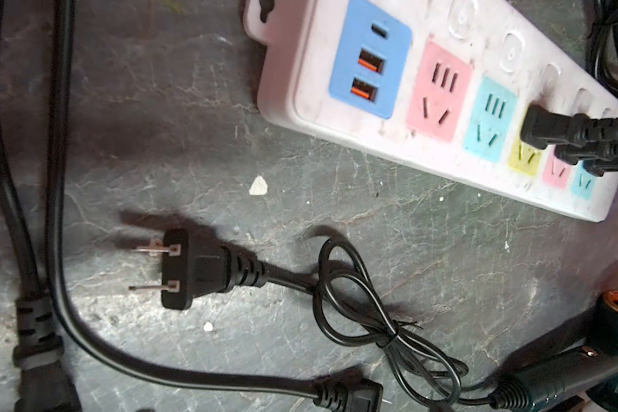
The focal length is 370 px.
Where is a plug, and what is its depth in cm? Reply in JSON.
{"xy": [204, 266], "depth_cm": 13.9}
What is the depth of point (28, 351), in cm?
11.7
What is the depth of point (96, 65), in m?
0.12
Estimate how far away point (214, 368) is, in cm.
17.3
